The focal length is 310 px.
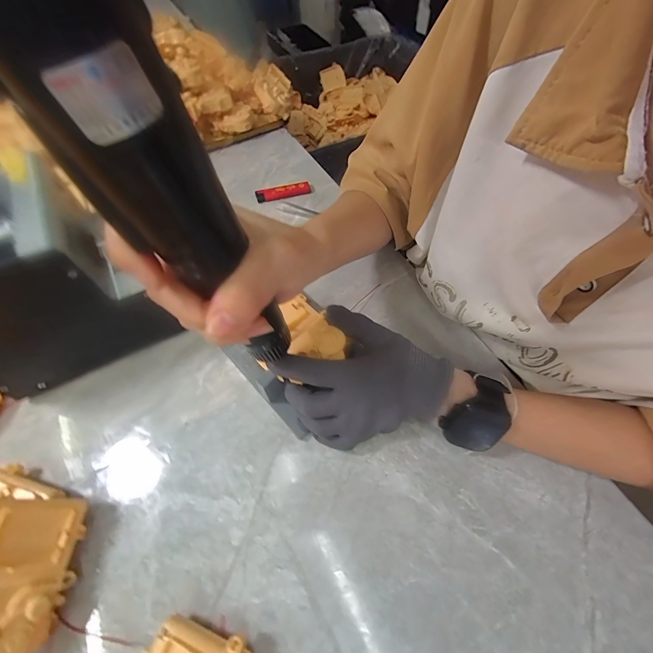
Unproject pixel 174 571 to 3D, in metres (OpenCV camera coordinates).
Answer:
(-0.116, 0.186, 0.237)

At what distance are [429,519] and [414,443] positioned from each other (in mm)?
60

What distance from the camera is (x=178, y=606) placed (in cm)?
22.8

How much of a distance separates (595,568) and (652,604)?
0.133 ft

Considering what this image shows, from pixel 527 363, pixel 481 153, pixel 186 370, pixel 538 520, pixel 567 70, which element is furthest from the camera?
pixel 186 370

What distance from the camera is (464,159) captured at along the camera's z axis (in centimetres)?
23.1

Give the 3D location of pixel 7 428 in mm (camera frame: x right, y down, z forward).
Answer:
(-297, 95, 290)

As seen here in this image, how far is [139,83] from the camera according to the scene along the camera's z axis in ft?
0.26

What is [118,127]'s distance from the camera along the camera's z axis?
0.08m

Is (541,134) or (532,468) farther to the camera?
(532,468)

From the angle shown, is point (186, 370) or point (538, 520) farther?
point (186, 370)

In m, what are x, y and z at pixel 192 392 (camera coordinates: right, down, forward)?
(-0.133, 0.066, 0.308)

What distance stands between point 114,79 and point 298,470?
27.2 centimetres

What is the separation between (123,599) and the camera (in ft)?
0.75

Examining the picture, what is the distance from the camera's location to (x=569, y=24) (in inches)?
6.64

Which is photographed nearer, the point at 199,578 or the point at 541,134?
the point at 541,134

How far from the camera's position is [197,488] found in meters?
0.27

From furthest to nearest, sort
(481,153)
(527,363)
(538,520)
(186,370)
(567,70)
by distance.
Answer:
(186,370) > (527,363) > (538,520) > (481,153) > (567,70)

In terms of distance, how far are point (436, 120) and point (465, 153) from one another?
0.140ft

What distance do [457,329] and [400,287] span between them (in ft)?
0.27

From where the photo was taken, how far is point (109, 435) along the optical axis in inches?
11.34

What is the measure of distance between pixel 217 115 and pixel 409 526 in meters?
0.60

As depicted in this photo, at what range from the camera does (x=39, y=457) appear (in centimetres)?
28.0
